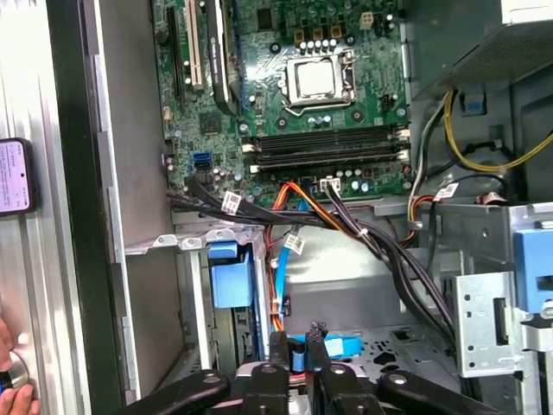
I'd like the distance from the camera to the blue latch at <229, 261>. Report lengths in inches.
8.3 in

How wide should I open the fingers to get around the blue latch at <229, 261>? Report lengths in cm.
2.4 cm

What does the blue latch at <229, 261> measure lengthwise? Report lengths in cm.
4.0 cm

